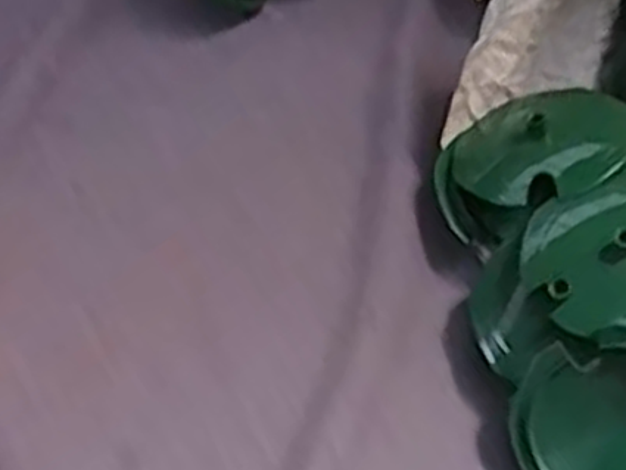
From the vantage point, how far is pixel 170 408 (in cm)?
43.0

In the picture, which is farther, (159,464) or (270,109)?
(270,109)

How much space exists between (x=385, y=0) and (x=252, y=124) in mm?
110

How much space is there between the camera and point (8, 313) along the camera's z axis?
0.45 metres

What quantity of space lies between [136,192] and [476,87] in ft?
0.53

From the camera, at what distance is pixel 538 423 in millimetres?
401

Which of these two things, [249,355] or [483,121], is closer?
[249,355]

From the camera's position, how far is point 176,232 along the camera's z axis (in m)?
0.48

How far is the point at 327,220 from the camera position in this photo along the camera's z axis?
49.4 cm

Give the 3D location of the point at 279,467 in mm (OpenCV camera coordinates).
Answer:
(-13, 91, 410)

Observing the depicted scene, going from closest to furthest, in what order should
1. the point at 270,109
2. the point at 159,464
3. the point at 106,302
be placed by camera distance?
the point at 159,464 < the point at 106,302 < the point at 270,109

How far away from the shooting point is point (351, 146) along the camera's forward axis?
521 millimetres

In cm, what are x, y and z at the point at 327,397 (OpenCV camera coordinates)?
(0.6, 6.7, 43.4)

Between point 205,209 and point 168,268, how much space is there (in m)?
0.04

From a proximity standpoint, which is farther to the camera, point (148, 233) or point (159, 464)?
point (148, 233)

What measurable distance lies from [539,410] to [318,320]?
4.14 inches

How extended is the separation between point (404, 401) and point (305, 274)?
7.6 centimetres

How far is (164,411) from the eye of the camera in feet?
1.41

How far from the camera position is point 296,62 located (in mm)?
549

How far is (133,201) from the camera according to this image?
0.49 m

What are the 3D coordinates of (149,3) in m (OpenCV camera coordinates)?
(-0.084, -0.117, 0.553)

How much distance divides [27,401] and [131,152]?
5.20 inches

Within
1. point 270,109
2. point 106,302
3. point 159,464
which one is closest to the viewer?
point 159,464
